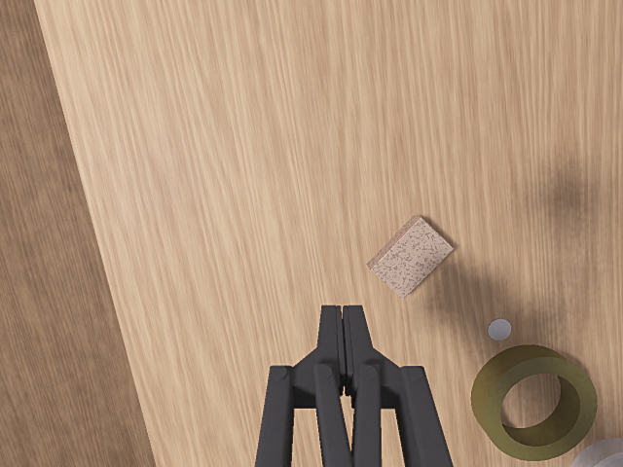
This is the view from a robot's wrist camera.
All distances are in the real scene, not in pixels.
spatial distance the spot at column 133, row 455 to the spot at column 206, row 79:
151.1cm
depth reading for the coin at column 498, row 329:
32.1cm
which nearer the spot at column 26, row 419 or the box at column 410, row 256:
The box at column 410, row 256
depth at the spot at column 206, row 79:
28.4cm
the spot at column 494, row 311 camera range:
32.0cm
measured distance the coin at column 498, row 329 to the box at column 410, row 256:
12.5cm
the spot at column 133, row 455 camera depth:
126.2cm
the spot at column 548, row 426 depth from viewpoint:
33.1cm
